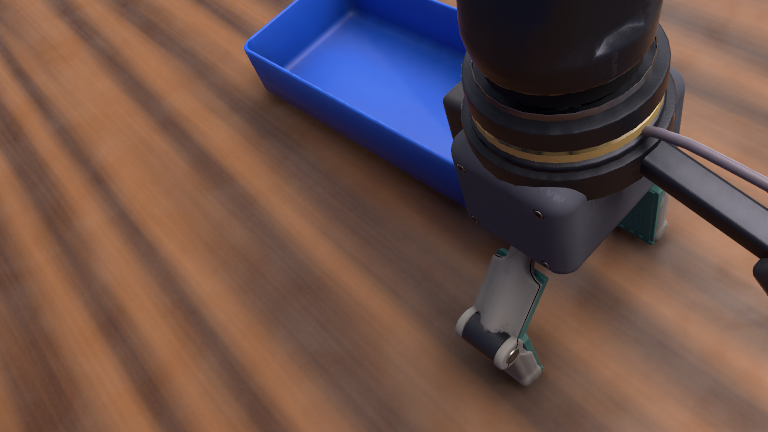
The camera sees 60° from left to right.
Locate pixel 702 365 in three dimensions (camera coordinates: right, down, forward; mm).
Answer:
(143, 67, 299)

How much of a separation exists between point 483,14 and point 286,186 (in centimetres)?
26.6

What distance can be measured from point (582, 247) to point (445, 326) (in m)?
0.127

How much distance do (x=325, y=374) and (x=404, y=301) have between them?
5.6cm

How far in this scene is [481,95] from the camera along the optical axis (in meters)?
0.210

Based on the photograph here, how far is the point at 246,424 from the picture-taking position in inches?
13.37

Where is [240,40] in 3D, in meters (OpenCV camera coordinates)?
(-0.115, -0.141, 0.535)

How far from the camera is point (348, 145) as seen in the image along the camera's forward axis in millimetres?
436

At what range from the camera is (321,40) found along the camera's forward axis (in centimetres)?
50.1

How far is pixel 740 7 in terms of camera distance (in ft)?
1.370

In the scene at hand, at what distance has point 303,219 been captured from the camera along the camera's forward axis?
1.342 ft

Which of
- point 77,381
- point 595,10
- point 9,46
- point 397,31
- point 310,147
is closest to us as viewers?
point 595,10

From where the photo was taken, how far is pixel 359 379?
338 millimetres

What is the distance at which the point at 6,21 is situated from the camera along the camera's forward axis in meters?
0.655

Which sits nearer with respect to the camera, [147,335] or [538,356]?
[538,356]

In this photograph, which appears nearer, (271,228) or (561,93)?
(561,93)

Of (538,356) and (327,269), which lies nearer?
(538,356)

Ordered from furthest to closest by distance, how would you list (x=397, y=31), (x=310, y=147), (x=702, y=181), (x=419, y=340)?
1. (x=397, y=31)
2. (x=310, y=147)
3. (x=419, y=340)
4. (x=702, y=181)

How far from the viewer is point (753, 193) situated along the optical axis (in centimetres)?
34.1

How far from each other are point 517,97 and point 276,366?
0.217 m

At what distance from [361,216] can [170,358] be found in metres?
0.135

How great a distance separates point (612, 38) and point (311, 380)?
23.5cm

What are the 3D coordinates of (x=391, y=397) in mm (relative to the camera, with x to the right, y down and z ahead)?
(4, 89, 328)
